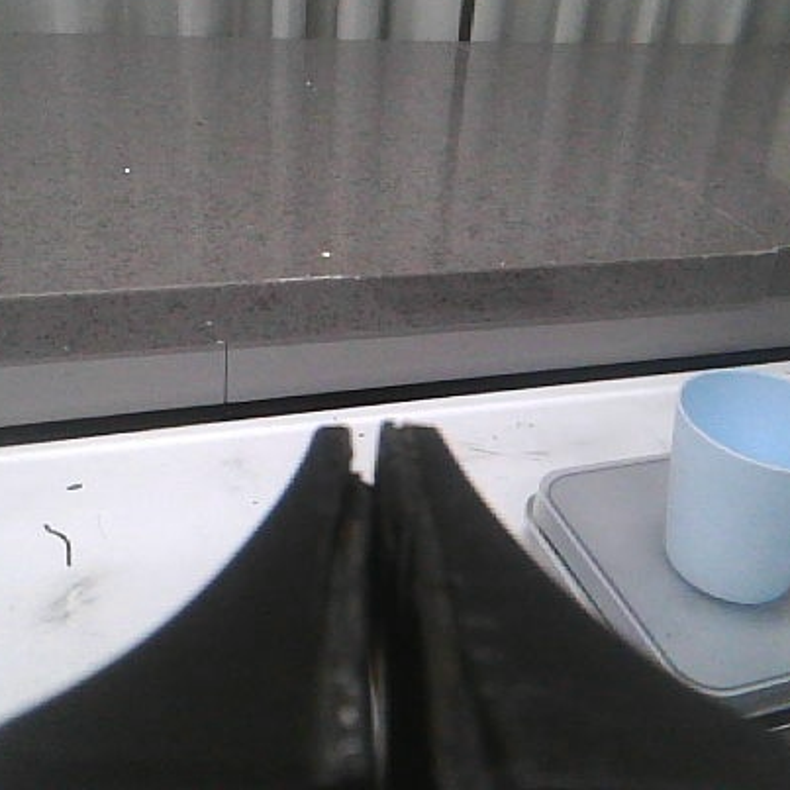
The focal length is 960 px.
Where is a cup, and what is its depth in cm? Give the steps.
Pixel: (730, 534)
Opposite edges: (736, 602), (779, 377)
Apparent size = √((779 - 736)² + (602 - 377)²) = 229 px
Real size ≈ 10.2 cm
Distance = focal length · real size / apparent size = 960 · 10.2 / 229 = 42.8 cm
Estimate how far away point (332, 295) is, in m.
0.575
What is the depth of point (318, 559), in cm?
8.7
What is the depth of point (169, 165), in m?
0.725
